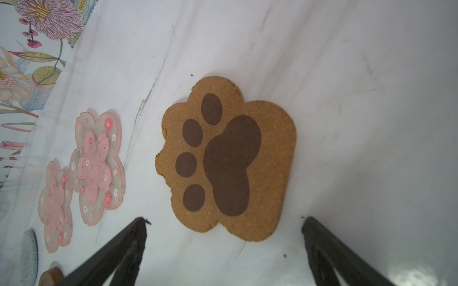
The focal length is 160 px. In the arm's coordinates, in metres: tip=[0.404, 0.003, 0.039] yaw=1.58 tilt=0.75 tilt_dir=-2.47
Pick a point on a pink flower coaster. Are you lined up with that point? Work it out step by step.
Pink flower coaster: pixel (97, 179)
Going straight down, the gripper lands at: (239, 212)
Error right in the picture ≈ -0.214 m
Error up in the picture ≈ 0.007 m
Picture right, in the arm's axes = (cos(yaw), sin(yaw)) = (cos(1.58), sin(1.58)) = (-0.009, 1.000)
Picture up, in the arm's axes = (-sin(yaw), cos(yaw)) = (-1.000, -0.009)
Move = error right × picture right + error up × picture up = -0.214 × (-0.009, 1.000) + 0.007 × (-1.000, -0.009) = (-0.005, -0.214) m
New position = tip + move = (0.404, 0.003) + (-0.005, -0.214) = (0.399, -0.211) m
Length of the move = √((-0.005)² + (-0.214)²) = 0.214 m
Lined up (within 0.02 m)? 0.214 ≥ 0.02, so no
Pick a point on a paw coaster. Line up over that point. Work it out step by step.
Paw coaster: pixel (225, 158)
Going straight down, the gripper lands at: (239, 212)
Error right in the picture ≈ -0.012 m
Error up in the picture ≈ 0.036 m
Picture right, in the arm's axes = (cos(yaw), sin(yaw)) = (cos(1.58), sin(1.58)) = (-0.009, 1.000)
Picture up, in the arm's axes = (-sin(yaw), cos(yaw)) = (-1.000, -0.009)
Move = error right × picture right + error up × picture up = -0.012 × (-0.009, 1.000) + 0.036 × (-1.000, -0.009) = (-0.036, -0.012) m
New position = tip + move = (0.404, 0.003) + (-0.036, -0.012) = (0.368, -0.009) m
Length of the move = √((-0.036)² + (-0.012)²) = 0.038 m
Already lined up (within 0.02 m)? 0.038 ≥ 0.02, so no
